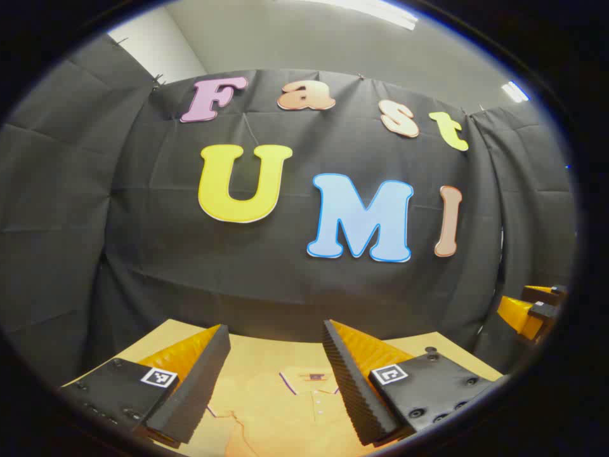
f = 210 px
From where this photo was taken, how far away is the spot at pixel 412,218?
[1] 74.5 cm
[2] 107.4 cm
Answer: 1
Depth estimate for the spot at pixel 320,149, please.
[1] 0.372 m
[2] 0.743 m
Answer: 2
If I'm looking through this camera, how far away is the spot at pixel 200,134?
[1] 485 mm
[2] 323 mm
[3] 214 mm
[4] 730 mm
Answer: 4
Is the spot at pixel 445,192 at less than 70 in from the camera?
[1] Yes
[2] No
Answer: 1
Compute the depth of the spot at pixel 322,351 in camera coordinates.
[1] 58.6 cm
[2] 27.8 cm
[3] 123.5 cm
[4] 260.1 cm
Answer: 1
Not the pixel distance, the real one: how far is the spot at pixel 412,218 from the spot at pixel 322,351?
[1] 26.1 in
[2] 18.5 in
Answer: 1
